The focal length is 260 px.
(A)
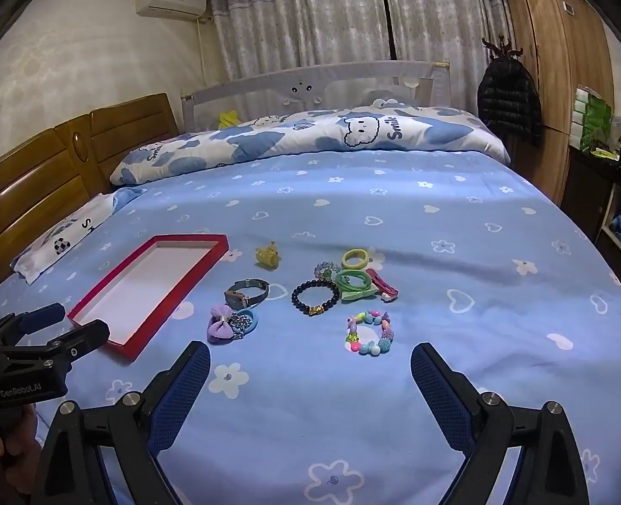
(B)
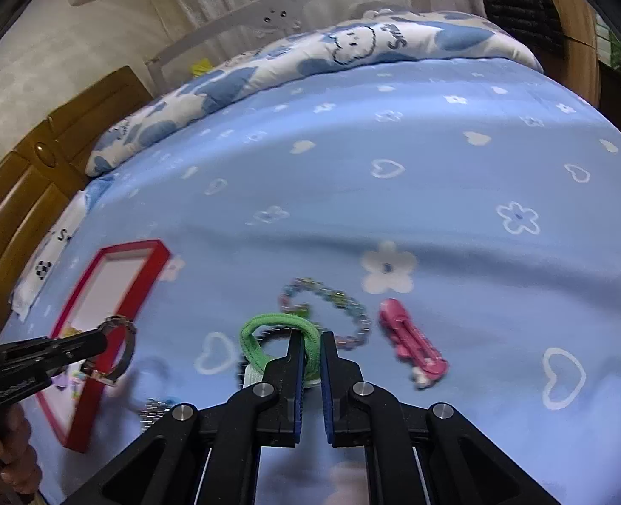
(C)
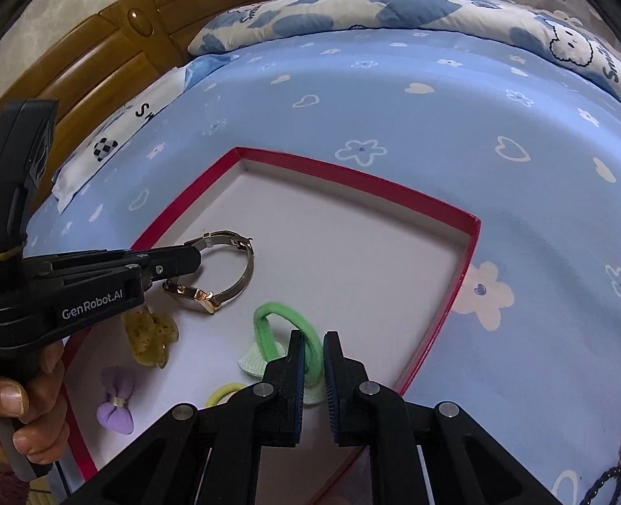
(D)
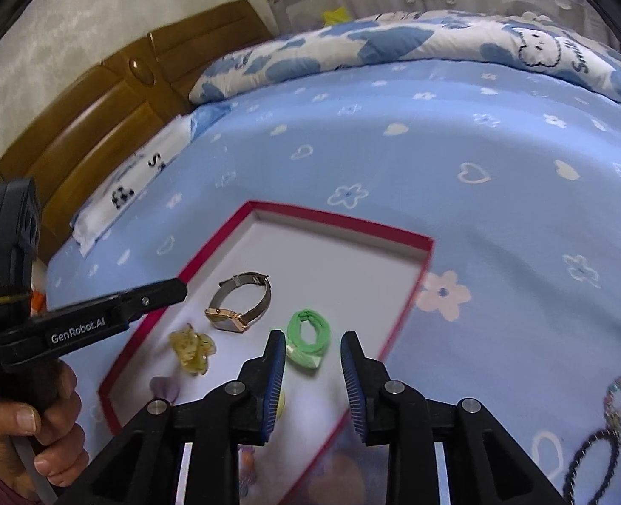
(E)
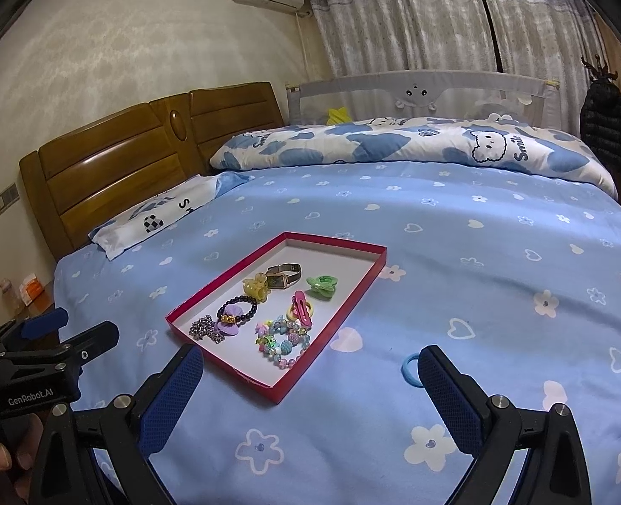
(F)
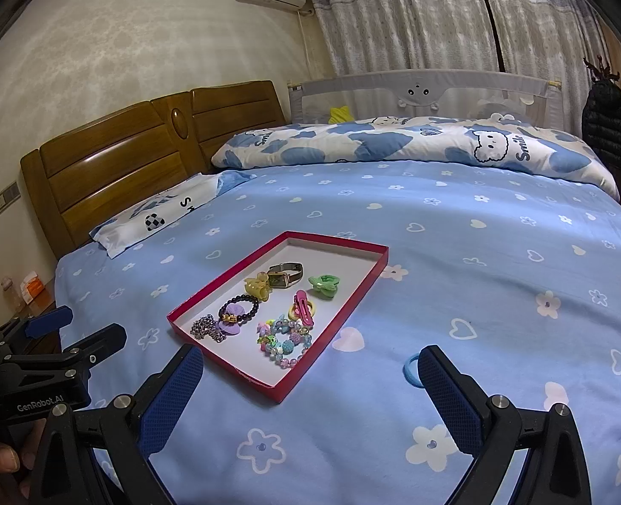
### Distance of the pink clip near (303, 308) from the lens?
33.2 cm

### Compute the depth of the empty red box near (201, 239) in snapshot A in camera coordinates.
50.4 cm

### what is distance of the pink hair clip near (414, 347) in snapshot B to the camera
13.9 cm

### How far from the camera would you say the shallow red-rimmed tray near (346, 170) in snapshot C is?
17.1 cm

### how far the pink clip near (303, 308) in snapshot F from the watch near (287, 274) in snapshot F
11.2 cm

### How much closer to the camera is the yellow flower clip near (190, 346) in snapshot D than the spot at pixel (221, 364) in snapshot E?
6.5 cm

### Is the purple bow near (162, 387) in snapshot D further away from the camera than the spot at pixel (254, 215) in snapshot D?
no

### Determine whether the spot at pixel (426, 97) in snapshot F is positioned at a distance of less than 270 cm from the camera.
yes

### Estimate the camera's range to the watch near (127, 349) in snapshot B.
14.3 cm

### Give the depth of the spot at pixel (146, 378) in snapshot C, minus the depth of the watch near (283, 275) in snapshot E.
-25.3 cm

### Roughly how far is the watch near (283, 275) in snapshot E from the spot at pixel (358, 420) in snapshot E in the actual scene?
24.4 cm

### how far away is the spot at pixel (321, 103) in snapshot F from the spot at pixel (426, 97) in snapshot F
77.3 cm

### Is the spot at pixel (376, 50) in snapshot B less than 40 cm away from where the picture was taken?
no

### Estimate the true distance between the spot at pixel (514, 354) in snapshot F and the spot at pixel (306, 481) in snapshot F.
25.1 cm

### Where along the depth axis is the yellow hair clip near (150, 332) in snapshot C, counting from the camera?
13.8 cm

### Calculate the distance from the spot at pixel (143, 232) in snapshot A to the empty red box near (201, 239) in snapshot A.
29.9 cm

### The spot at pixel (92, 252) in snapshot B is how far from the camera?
45.7 cm

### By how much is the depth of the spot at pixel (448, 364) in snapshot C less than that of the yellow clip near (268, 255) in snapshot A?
30.2 cm

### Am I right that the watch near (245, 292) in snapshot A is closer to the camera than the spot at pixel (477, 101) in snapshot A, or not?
yes

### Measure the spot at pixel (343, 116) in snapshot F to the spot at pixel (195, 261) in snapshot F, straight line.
156.9 cm

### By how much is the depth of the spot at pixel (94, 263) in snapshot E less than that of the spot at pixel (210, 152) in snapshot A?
45.6 cm

